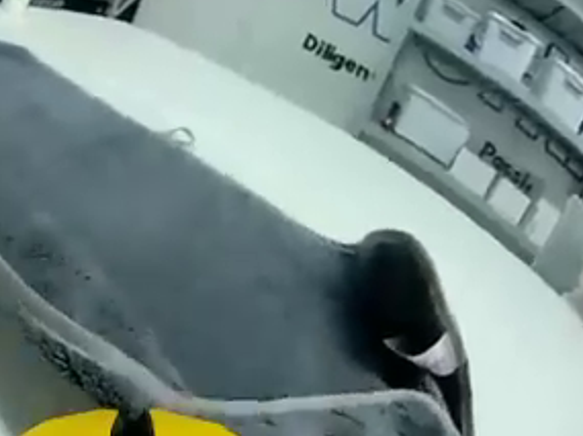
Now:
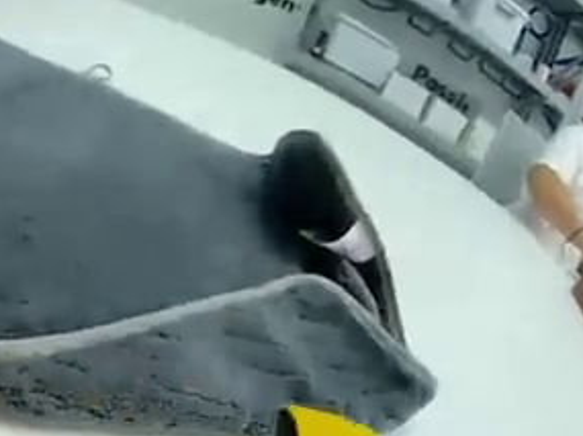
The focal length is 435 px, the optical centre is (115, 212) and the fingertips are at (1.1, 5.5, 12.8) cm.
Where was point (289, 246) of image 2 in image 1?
[369, 350]
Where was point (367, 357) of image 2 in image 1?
out of view
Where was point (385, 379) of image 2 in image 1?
out of view
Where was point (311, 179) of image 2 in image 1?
[402, 282]
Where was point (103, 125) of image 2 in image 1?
[186, 195]
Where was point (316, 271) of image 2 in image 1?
[402, 383]
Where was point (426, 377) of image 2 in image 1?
out of view
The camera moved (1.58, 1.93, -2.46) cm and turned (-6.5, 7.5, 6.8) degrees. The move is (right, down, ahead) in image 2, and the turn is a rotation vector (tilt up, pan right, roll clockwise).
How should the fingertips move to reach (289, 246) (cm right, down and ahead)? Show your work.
Same point in image 1: (369, 350)
Lens distortion: too large to triangulate
Estimated depth: about 27.9 cm
Right of the camera: about 11.9 cm
Down from the camera: about 2.3 cm
Offset = (right, down, depth) - fingertips = (11.9, 2.3, 27.9) - (1.1, 5.5, 12.8) = (10.8, -3.2, 15.1) cm
Is that point where the fingertips would close? no
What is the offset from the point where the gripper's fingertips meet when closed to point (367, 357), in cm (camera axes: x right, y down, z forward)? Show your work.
Same point in image 1: out of view, so can't triangulate
Estimated depth: about 18.1 cm
Right of the camera: about 12.5 cm
Down from the camera: about 7.2 cm
Offset = (right, down, depth) - fingertips = (12.5, 7.2, 18.1) - (1.1, 5.5, 12.8) = (11.4, 1.7, 5.3) cm
Is that point where the fingertips would close? no
